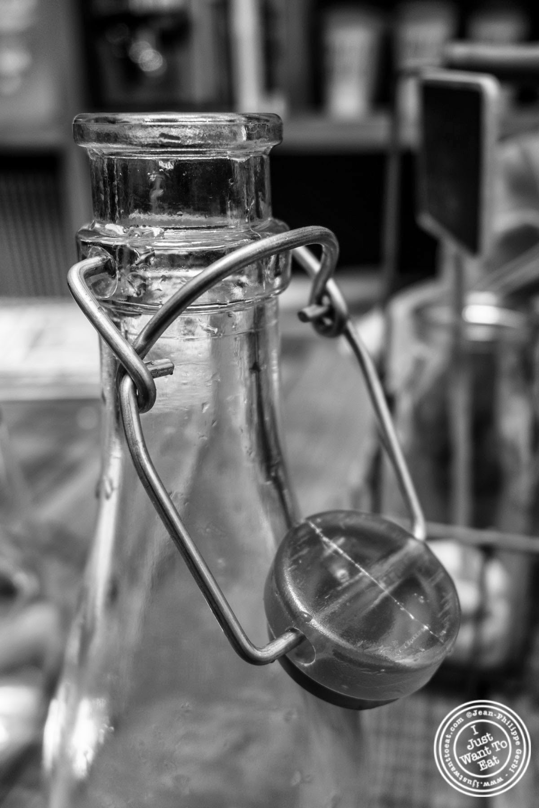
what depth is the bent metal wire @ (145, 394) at 7.4 in.
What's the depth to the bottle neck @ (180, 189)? 7.9 in.
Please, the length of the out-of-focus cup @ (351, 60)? 3.9 in.
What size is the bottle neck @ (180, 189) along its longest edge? 1.2 in.
